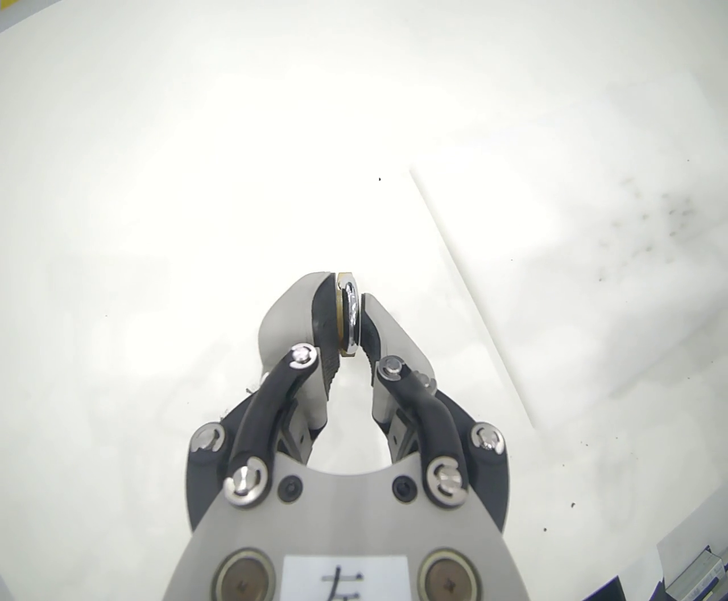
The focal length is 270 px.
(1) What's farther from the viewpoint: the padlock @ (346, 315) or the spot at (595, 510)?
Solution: the spot at (595, 510)
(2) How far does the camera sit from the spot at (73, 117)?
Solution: about 0.175 metres
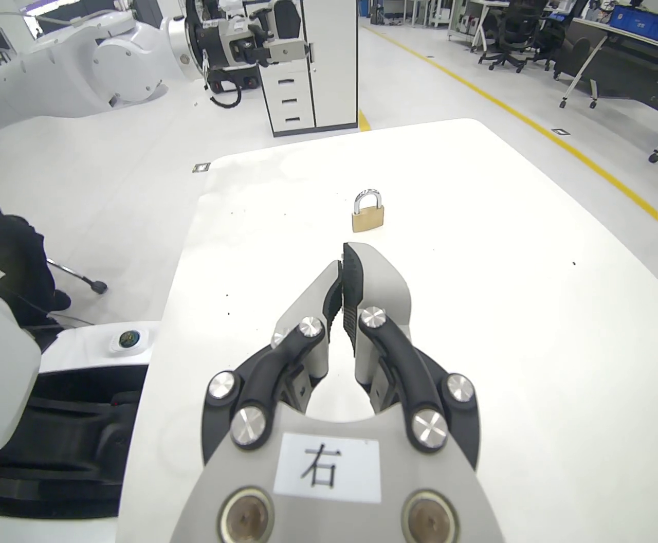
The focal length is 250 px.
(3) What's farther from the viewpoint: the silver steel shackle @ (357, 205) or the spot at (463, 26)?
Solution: the spot at (463, 26)
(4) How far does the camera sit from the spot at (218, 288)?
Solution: about 0.311 metres
